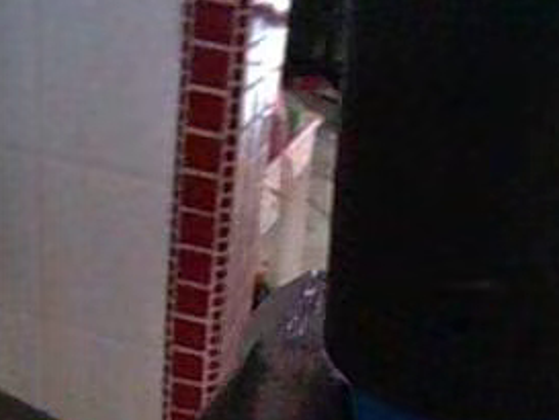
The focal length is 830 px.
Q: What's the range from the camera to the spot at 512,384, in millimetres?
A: approx. 58 mm
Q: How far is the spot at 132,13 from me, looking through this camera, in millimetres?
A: approx. 933 mm
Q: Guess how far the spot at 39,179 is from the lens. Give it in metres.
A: approx. 1.035 m
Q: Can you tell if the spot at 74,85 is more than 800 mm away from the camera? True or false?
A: true
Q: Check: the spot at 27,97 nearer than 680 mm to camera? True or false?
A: false
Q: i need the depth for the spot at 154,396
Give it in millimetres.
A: approx. 1102 mm
